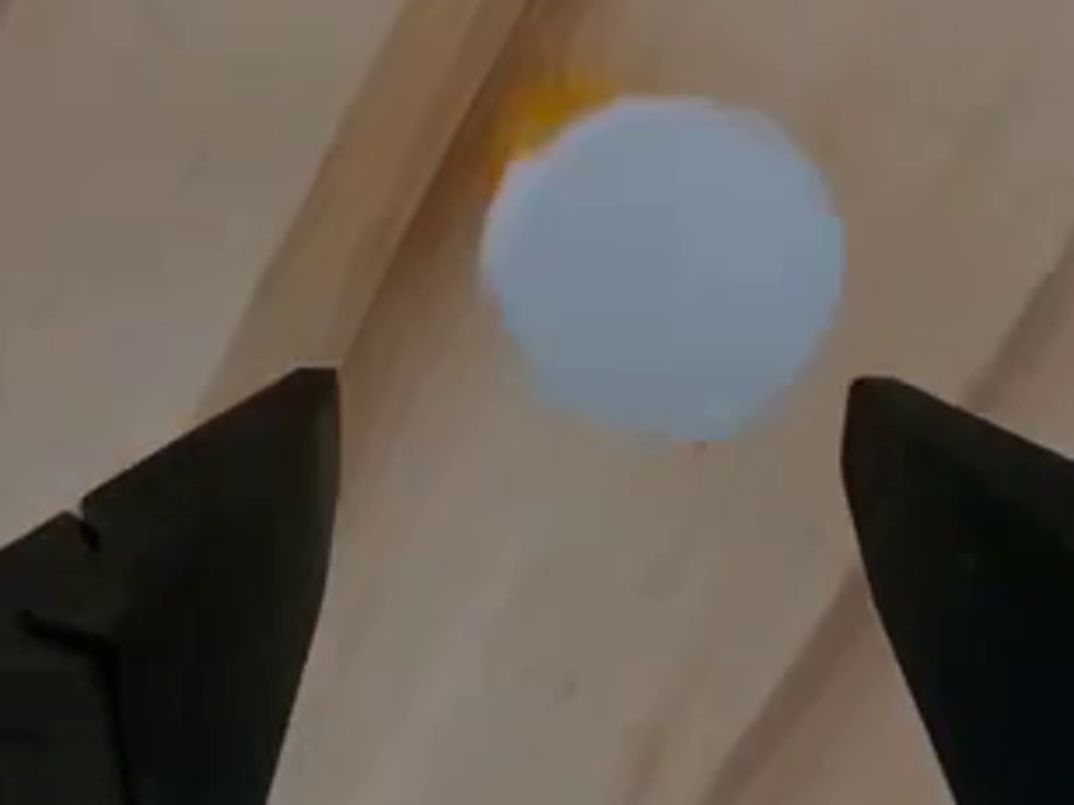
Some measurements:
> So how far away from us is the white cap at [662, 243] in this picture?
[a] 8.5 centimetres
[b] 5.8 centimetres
[a]
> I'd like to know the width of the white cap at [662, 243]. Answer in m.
0.026 metres
